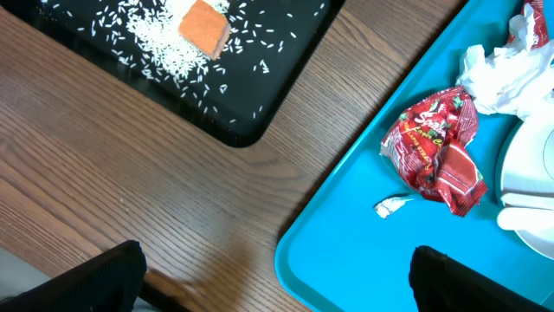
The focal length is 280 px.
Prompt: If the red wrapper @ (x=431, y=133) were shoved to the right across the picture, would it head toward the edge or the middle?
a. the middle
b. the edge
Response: b

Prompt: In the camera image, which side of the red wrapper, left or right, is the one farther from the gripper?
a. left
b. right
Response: b

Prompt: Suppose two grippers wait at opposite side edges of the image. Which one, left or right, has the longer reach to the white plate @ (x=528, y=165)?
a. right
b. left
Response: b

